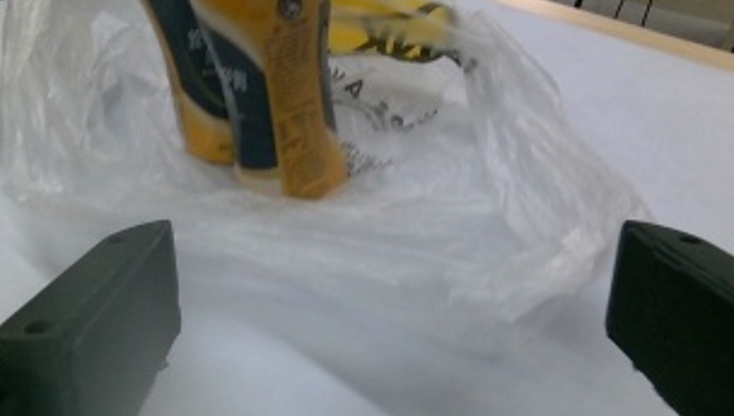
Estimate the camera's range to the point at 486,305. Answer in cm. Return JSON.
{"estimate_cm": 23.3}
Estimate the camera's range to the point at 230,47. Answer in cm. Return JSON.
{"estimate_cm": 21.1}
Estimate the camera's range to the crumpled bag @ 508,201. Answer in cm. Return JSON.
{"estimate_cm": 26.2}
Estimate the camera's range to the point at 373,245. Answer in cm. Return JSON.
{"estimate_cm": 25.0}
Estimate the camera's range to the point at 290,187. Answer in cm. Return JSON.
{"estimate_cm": 25.8}
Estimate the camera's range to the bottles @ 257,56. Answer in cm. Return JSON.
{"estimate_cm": 21.2}
